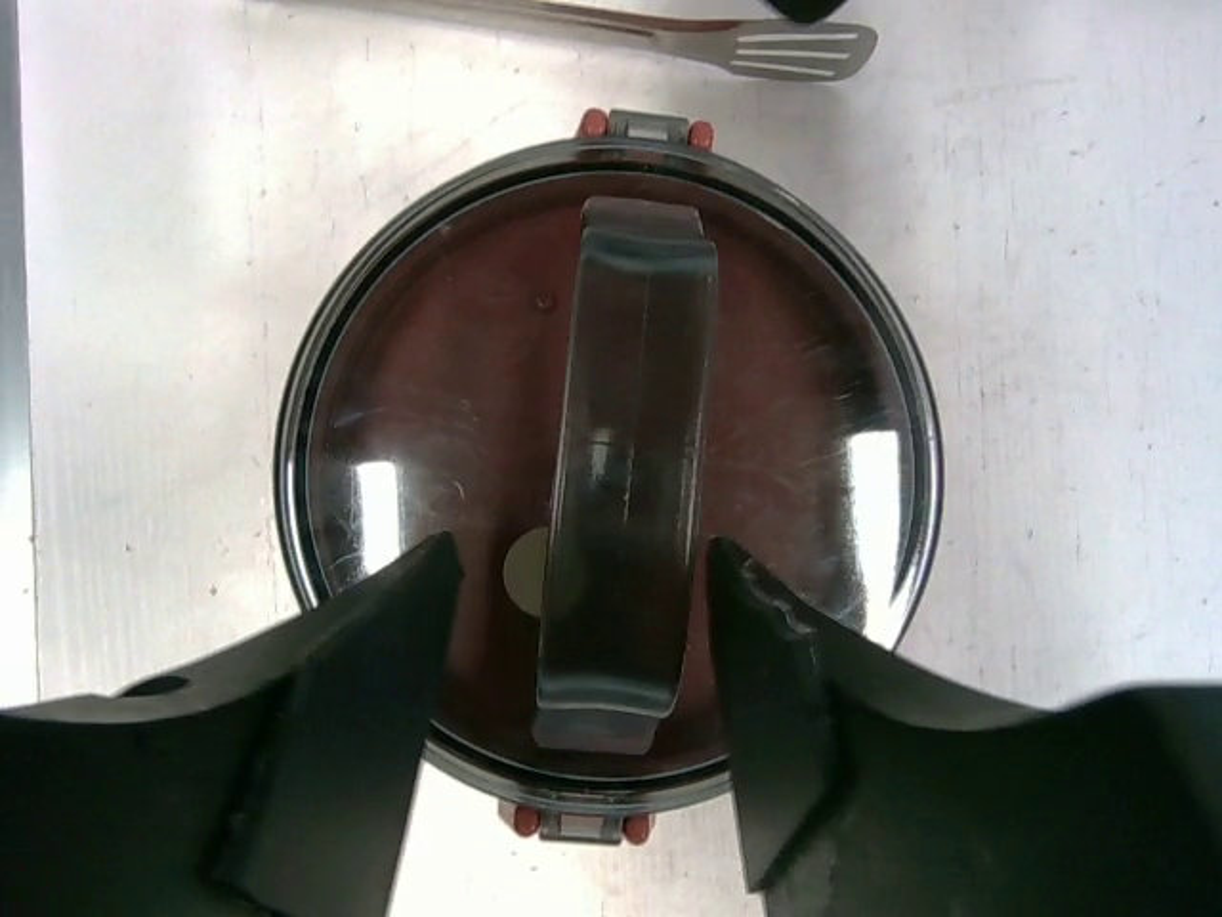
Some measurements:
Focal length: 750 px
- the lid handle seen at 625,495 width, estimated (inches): 0.9
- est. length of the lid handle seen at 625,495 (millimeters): 103
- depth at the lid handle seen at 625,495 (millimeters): 122
